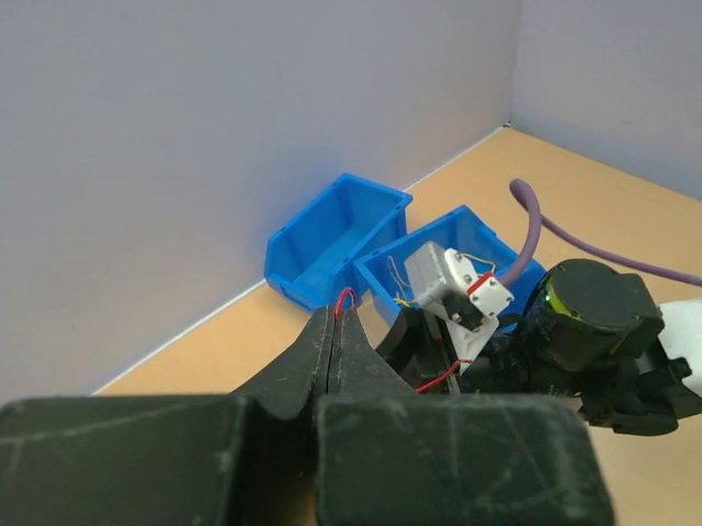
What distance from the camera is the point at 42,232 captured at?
0.526 m

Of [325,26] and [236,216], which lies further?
[236,216]

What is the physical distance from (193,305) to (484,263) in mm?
497

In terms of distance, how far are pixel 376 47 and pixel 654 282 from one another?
0.564 metres

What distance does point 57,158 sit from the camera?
496mm

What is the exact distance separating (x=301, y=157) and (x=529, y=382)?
52.3cm

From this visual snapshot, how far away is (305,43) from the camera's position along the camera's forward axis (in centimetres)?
60.6

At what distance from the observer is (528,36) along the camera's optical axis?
844 millimetres

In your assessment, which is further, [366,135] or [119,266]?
[366,135]

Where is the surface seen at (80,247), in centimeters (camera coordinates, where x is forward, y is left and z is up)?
(56.4, 36.3, 3.0)

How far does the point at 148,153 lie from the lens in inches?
21.83

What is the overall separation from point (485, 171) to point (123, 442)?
93.5cm

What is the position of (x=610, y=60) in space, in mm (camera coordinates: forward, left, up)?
(748, -451, 368)

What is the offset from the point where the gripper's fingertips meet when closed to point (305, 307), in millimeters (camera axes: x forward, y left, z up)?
(557, 74, -46)

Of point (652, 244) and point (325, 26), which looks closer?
point (325, 26)

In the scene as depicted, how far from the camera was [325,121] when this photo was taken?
0.696 metres

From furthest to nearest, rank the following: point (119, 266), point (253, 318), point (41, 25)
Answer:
point (253, 318) → point (119, 266) → point (41, 25)

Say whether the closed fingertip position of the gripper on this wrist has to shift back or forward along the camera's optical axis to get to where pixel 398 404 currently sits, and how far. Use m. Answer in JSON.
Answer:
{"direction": "back", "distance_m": 0.116}

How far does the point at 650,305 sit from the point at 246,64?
539 mm

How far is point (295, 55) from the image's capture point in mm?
607

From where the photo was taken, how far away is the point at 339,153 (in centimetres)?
75.0

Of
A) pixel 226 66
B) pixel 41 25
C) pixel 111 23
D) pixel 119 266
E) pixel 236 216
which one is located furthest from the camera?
pixel 236 216

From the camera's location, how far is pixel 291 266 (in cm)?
75.5

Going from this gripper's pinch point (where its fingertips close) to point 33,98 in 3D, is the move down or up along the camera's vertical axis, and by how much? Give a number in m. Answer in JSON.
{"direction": "up", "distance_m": 0.199}

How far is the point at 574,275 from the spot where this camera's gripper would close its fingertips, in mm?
202

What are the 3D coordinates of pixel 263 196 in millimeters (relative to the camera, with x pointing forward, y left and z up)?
(702, 148, 119)

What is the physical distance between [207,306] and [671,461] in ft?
2.270
